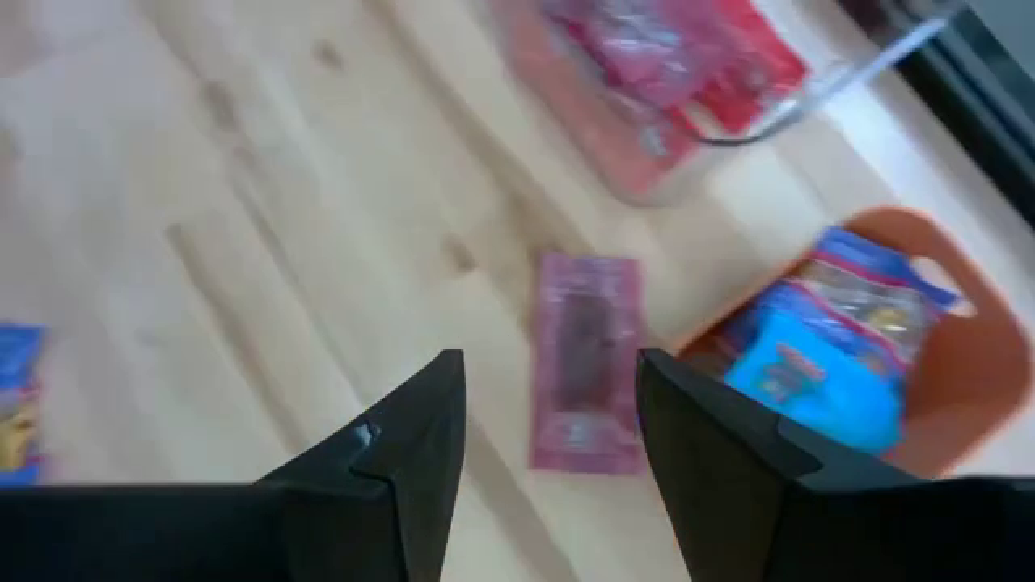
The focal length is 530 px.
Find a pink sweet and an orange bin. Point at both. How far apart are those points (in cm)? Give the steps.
Pink sweet: pixel (586, 380), depth ≈ 27.0 cm
Orange bin: pixel (912, 390), depth ≈ 26.0 cm
Offset in the image plane ≈ 16.2 cm
Depth offset = 27.0 − 26.0 = 1.0 cm
Distance = √(offset in the image plane² + depth offset²) = √(16.2² + 1.0²) = 16.2 cm
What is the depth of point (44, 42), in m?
0.300
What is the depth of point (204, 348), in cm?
27.2
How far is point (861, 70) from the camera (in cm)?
30.9
